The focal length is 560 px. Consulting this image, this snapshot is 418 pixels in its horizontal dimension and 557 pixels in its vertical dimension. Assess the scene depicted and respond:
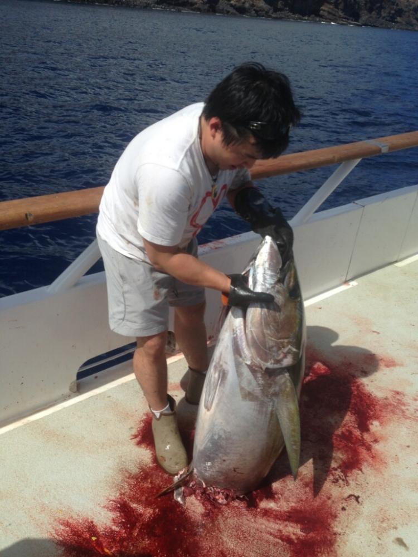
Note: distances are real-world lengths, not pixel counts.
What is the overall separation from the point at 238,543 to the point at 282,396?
0.61 m

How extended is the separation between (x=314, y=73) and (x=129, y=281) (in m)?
31.8

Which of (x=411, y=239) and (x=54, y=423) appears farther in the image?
(x=411, y=239)

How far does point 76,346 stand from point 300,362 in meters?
1.15

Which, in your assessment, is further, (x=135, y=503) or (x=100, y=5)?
(x=100, y=5)

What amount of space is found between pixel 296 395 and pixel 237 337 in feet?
1.18

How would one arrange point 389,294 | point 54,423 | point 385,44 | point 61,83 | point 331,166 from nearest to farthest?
point 54,423
point 389,294
point 331,166
point 61,83
point 385,44

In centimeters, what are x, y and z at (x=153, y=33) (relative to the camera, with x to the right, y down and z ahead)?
(-407, -1798, 4122)

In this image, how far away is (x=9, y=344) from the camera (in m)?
2.57

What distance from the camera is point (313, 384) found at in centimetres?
318

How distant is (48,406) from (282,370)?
128 cm

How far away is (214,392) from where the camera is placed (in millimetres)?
2334

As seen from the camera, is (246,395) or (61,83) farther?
(61,83)

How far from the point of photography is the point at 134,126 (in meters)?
17.8

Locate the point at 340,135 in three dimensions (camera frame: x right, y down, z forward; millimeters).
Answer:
(4543, -4948, 19438)

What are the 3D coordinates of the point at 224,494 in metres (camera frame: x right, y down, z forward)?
(0.07, 0.94, 2.43)

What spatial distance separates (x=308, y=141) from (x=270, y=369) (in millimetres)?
16501

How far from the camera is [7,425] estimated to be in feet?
8.93

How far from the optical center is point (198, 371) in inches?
114

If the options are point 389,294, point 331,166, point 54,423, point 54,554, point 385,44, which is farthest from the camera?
point 385,44

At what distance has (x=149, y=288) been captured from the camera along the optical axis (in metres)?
2.34

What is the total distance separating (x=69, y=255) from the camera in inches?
383

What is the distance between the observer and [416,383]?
3.27 metres
